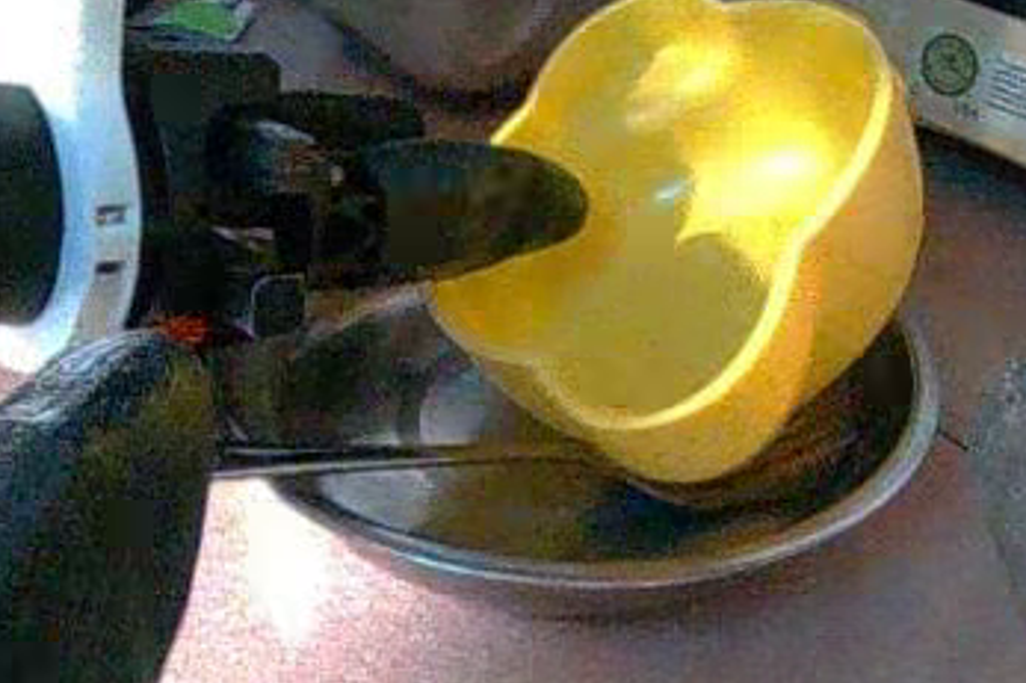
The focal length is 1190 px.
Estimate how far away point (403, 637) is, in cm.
22.6
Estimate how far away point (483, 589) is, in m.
0.23
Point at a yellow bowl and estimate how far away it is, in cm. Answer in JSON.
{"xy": [731, 134], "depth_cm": 28.1}
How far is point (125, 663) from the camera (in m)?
0.08
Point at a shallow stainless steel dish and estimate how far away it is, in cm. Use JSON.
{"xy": [542, 536], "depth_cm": 24.8}
